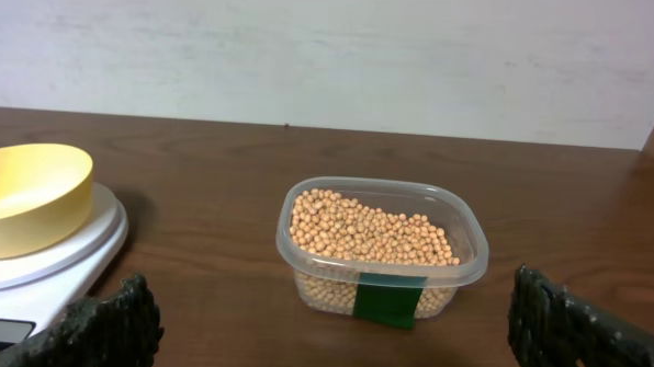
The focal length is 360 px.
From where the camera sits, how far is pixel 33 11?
0.519 m

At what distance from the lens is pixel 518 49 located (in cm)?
54.9

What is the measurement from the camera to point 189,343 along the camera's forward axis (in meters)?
0.258

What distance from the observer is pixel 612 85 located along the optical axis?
0.578m

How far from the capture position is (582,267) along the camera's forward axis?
1.185 ft

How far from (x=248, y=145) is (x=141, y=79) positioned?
0.700 ft

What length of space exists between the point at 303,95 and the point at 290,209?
343mm

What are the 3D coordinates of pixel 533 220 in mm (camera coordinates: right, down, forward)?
(249, 45, 427)

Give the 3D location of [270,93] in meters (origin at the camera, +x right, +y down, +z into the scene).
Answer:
(-0.092, -0.147, 0.582)

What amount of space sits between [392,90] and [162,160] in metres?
0.364

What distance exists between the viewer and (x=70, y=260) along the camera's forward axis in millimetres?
277

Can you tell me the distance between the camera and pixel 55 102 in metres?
0.586

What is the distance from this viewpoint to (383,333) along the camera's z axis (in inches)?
10.89

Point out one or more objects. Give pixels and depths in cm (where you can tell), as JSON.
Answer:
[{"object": "clear tub", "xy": [383, 267]}, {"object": "bowl", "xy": [26, 197], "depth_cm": 32.1}, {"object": "scale", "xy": [71, 252], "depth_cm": 27.8}, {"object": "green label", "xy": [388, 298], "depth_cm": 26.1}]

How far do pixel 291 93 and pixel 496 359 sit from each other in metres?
0.462

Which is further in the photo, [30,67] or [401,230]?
[30,67]

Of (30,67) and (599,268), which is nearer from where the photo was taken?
(599,268)
